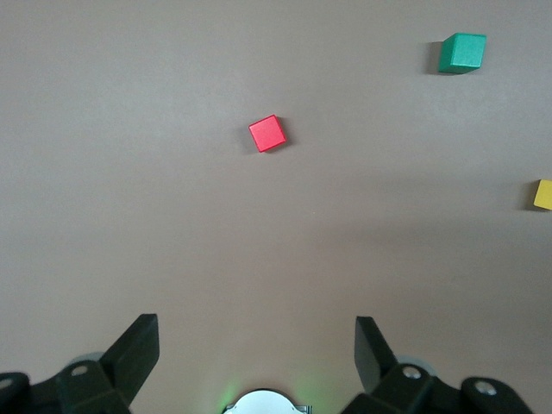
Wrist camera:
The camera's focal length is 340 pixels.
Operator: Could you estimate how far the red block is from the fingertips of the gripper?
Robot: 439 mm.
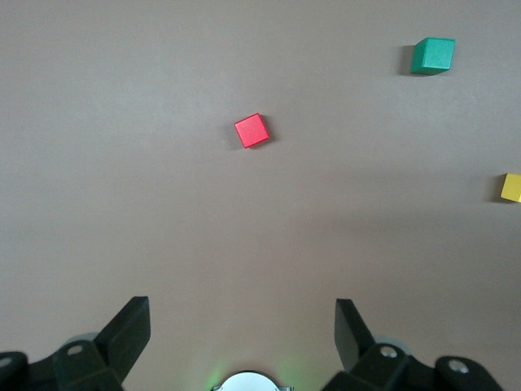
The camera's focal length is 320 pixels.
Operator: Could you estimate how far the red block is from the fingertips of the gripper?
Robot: 442 mm.
